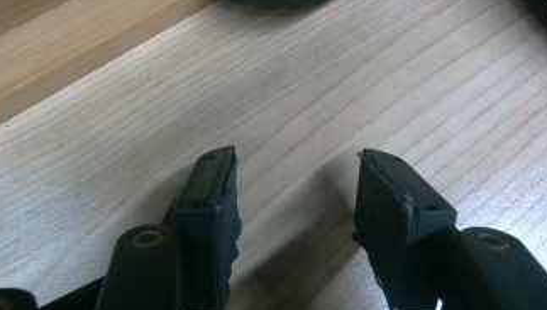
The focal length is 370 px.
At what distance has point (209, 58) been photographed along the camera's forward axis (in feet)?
0.421

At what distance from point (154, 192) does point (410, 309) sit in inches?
3.06

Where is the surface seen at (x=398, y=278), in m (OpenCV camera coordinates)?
(0.025, 0.025, 0.074)

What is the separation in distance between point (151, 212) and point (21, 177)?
0.043 metres

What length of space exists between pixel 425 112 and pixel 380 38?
32 millimetres

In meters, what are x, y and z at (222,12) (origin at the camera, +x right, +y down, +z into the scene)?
(-0.019, -0.052, 0.135)

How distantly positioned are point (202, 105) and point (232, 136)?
0.59 inches

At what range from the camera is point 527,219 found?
0.374 feet

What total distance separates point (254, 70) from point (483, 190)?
84 mm

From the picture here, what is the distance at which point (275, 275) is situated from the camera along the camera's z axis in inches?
4.17

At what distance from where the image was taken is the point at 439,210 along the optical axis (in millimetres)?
68

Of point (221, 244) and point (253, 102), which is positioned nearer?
point (221, 244)

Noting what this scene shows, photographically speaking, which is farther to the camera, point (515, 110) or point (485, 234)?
point (515, 110)

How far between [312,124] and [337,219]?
0.105 feet

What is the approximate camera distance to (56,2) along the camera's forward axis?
0.411 ft

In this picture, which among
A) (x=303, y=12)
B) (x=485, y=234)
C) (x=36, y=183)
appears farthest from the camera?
(x=303, y=12)

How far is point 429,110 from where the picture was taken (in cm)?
12.5

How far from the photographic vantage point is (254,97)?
124 mm

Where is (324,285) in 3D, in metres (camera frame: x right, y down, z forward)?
(0.015, 0.038, 0.105)

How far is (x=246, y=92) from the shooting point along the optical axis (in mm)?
125

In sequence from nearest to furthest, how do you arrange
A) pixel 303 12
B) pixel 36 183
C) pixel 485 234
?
pixel 485 234, pixel 36 183, pixel 303 12

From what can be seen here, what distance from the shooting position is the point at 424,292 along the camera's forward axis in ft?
0.242

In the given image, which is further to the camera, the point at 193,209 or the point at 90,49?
the point at 90,49
